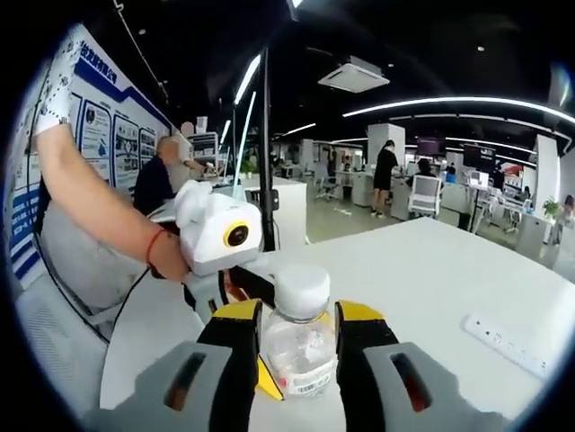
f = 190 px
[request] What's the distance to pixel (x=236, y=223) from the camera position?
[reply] around 15.8 cm
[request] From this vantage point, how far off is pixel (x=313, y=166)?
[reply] around 528.0 cm
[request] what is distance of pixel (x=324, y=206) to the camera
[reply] around 415.5 cm
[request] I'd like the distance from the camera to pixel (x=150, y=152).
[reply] around 295.2 cm
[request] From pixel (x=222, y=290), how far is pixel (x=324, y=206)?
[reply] around 406.5 cm
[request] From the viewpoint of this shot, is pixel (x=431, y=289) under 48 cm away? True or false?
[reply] true
